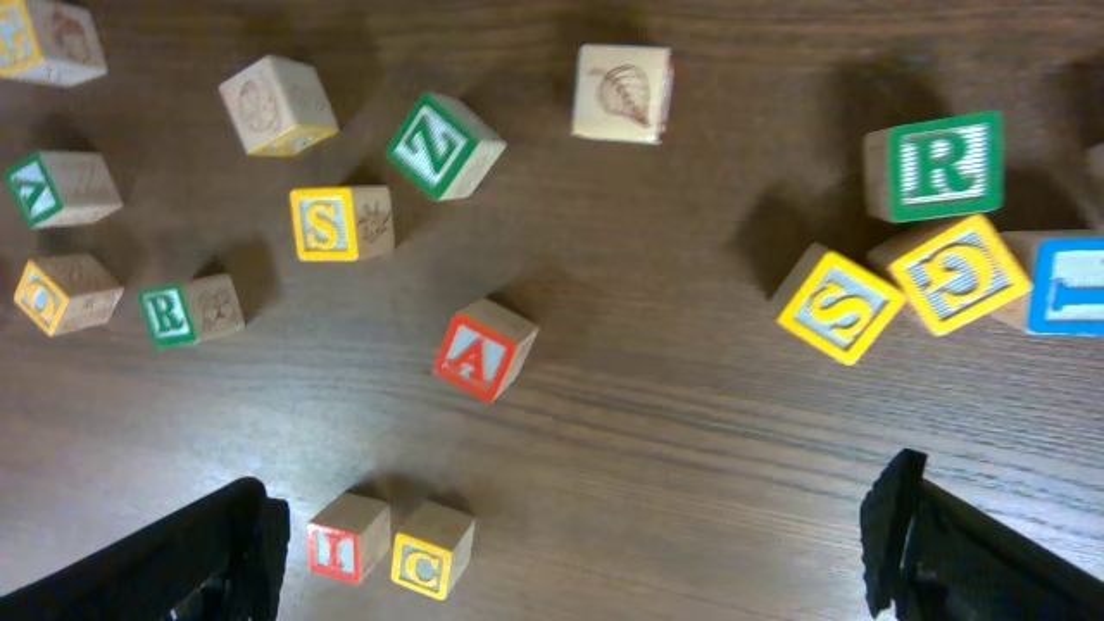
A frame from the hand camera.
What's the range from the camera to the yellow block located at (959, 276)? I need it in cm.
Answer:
That's 17.9 cm.
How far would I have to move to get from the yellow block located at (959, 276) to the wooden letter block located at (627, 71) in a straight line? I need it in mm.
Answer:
Around 129 mm.
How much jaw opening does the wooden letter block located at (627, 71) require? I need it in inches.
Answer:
About 1.3 in.
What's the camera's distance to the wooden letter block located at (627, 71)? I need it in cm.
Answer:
I'd estimate 19.3 cm.
